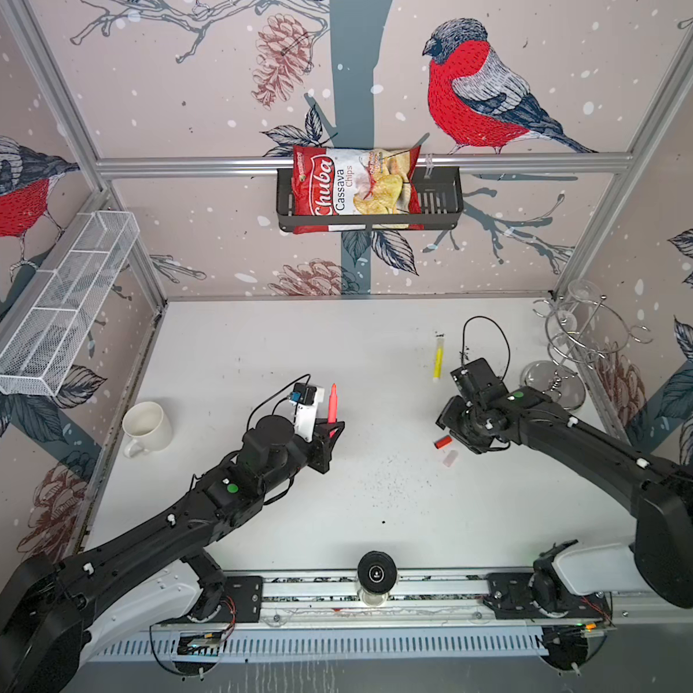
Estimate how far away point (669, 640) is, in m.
0.73
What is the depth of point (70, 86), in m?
0.83
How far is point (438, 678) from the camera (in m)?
0.68
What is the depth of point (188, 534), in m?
0.53
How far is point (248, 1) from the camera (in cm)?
75.8
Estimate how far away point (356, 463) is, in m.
0.92
